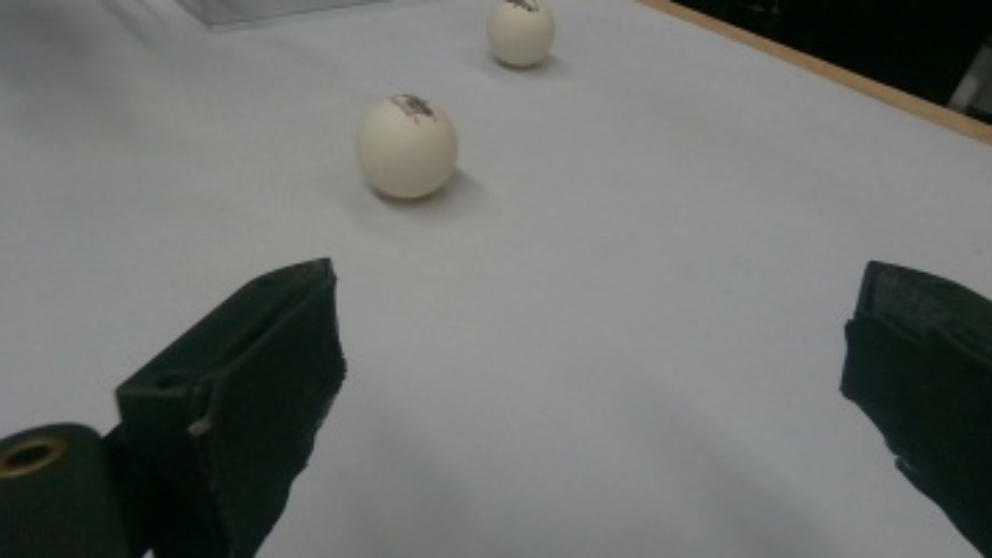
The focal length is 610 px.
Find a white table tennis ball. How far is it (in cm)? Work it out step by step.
Pixel: (407, 145)
Opposite edges: (384, 101), (430, 193)
Apparent span = √((430 − 384)² + (193 − 101)²) = 103 px
Real span ≈ 3.8 cm
Depth = focal length × real span ÷ apparent span = 610 × 3.8 ÷ 103 = 22.5 cm
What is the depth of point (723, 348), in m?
0.200
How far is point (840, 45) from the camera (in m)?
1.296
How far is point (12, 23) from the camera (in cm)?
33.5
